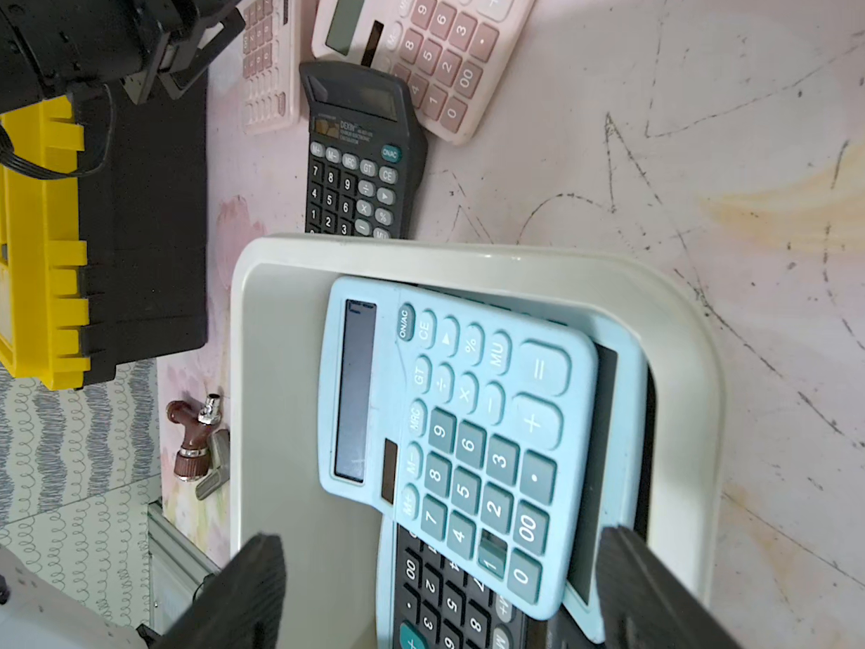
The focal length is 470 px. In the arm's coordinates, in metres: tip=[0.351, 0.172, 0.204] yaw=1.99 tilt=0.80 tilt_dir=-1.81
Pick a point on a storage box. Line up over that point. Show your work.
Storage box: pixel (696, 344)
Going straight down, the gripper lands at: (613, 435)
Error right in the picture ≈ 0.037 m
Error up in the picture ≈ 0.039 m
Picture right, in the arm's axes = (cos(yaw), sin(yaw)) = (cos(1.99), sin(1.99)) = (-0.407, 0.913)
Picture up, in the arm's axes = (-sin(yaw), cos(yaw)) = (-0.913, -0.407)
Move = error right · picture right + error up · picture up = 0.037 · (-0.407, 0.913) + 0.039 · (-0.913, -0.407) = (-0.051, 0.018) m
Goal = tip + move = (0.351, 0.172) + (-0.051, 0.018) = (0.300, 0.190) m
Distance to move = √((-0.051)² + 0.018²) = 0.054 m
Lined up before the move (within 0.02 m)? 0.054 ≥ 0.02, so no
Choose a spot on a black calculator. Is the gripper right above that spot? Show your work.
Black calculator: pixel (352, 168)
Going straight down, the gripper lands at: (613, 435)
Error right in the picture ≈ -0.216 m
Error up in the picture ≈ 0.131 m
Picture right, in the arm's axes = (cos(yaw), sin(yaw)) = (cos(1.99), sin(1.99)) = (-0.407, 0.913)
Picture up, in the arm's axes = (-sin(yaw), cos(yaw)) = (-0.913, -0.407)
Move = error right · picture right + error up · picture up = -0.216 · (-0.407, 0.913) + 0.131 · (-0.913, -0.407) = (-0.032, -0.251) m
Goal = tip + move = (0.351, 0.172) + (-0.032, -0.251) = (0.319, -0.079) m
Distance to move = √((-0.032)² + (-0.251)²) = 0.253 m
Lined up (within 0.02 m)? 0.253 ≥ 0.02, so no
